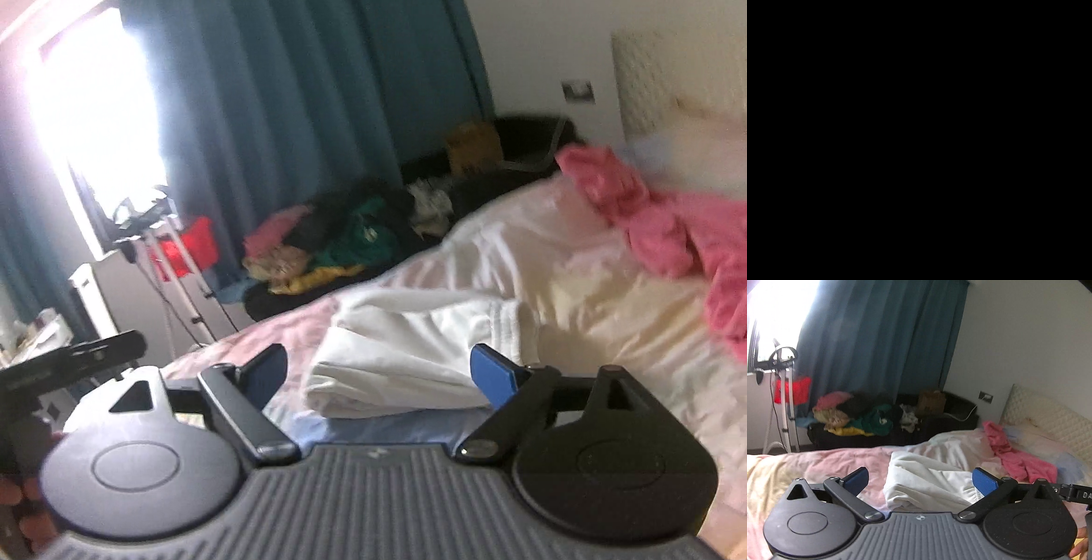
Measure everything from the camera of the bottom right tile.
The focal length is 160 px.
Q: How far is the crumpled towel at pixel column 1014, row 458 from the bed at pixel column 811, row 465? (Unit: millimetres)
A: It comes to 1084 mm.
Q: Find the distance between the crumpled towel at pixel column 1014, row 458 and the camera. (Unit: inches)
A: That's 34.8 in.
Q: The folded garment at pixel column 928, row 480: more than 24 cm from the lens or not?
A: yes
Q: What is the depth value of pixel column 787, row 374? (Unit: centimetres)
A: It's about 76.9 cm away.
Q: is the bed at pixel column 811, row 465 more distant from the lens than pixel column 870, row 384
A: no
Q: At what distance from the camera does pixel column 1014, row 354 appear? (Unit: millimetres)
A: It's 1305 mm away.
